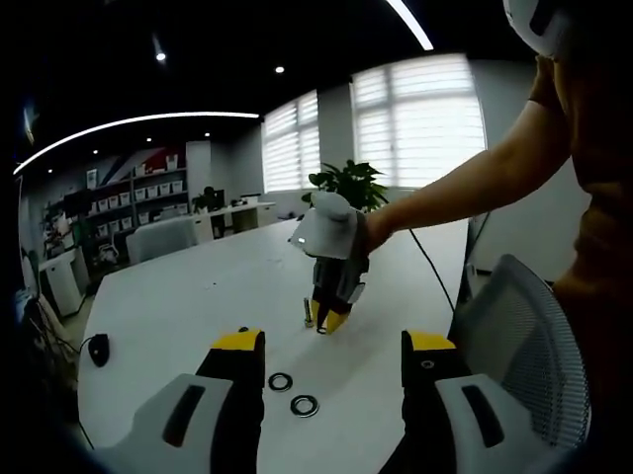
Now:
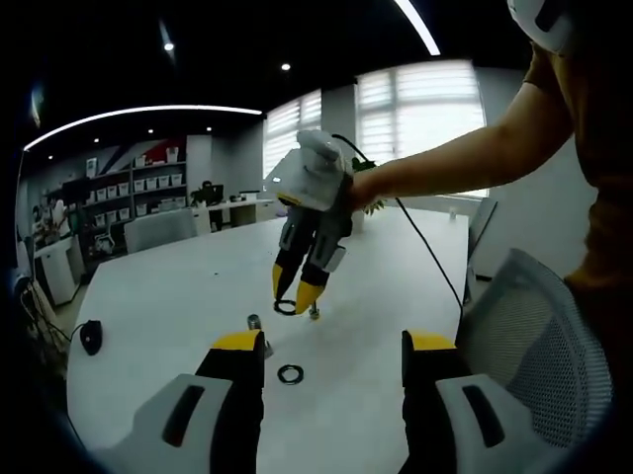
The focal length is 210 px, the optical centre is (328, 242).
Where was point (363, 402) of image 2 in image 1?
[352, 404]
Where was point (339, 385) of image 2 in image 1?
[330, 388]
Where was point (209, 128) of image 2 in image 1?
[207, 134]
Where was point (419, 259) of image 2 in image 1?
[416, 259]
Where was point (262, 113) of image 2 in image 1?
[259, 116]
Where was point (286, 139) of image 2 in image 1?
[284, 141]
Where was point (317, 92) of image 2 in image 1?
[313, 93]
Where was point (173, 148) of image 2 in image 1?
[172, 156]
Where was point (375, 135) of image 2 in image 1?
[372, 134]
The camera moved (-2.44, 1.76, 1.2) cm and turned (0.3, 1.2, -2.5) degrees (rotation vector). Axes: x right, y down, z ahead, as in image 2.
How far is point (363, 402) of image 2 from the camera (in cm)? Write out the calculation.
Same point in image 1: (352, 404)
Lens distortion: too large to triangulate
Estimated depth ≈ 19.0 cm
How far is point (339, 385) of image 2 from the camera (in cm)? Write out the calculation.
Same point in image 1: (330, 388)
Lens distortion: too large to triangulate
Estimated depth ≈ 21.7 cm
